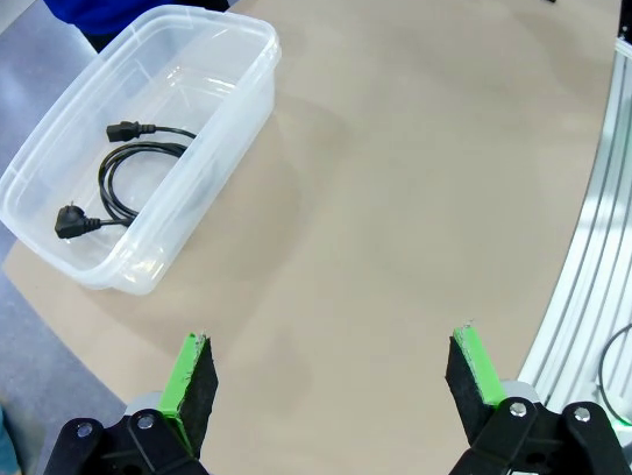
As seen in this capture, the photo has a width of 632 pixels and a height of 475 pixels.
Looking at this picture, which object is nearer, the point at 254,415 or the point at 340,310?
the point at 254,415

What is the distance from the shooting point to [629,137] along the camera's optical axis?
2.113 feet

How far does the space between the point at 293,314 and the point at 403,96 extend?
306mm

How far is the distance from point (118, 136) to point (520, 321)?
1.678 feet

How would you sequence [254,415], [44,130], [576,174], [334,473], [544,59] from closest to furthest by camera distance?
[334,473]
[254,415]
[44,130]
[576,174]
[544,59]

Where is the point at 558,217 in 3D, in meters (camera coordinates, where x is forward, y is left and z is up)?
(0.433, -0.279, 0.023)

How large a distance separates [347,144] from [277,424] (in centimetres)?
31.5

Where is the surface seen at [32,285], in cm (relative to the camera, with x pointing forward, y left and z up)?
(44.1, 35.4, -6.1)

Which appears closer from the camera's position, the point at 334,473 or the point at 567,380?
the point at 334,473

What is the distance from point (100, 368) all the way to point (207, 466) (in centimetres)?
15.4

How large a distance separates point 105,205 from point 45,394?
1.27 m

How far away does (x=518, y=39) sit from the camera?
55.4 cm

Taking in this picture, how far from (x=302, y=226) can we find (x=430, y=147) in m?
0.18

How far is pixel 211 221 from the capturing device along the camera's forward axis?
457 millimetres

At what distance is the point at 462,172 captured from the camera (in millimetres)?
462

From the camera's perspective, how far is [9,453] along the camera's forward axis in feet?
3.61

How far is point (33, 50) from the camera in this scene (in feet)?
6.72

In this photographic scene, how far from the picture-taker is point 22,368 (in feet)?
4.26

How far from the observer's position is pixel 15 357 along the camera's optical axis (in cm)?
131.5

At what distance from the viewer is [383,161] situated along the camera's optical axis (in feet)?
1.56

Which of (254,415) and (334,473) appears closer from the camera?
(334,473)

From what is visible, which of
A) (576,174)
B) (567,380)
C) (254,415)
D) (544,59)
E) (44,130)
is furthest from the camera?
(544,59)

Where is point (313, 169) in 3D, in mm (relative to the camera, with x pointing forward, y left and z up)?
(475, 3, 77)
